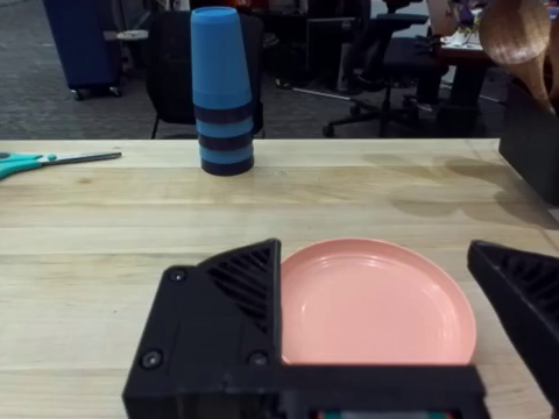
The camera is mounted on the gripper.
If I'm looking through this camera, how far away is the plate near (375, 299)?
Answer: The camera is separated from the plate near (375, 299) by 376 mm.
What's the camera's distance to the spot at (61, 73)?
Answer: Looking through the camera, the spot at (61, 73) is about 3359 mm away.
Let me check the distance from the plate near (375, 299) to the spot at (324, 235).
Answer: The plate near (375, 299) and the spot at (324, 235) sit about 97 mm from each other.
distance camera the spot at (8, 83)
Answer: From the look of it, the spot at (8, 83) is 3214 mm from the camera.
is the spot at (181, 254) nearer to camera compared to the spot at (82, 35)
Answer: yes
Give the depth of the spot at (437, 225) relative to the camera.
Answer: The depth of the spot at (437, 225) is 457 mm.
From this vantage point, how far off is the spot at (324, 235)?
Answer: The distance from the camera to the spot at (324, 235) is 448 mm.
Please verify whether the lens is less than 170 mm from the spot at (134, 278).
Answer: no
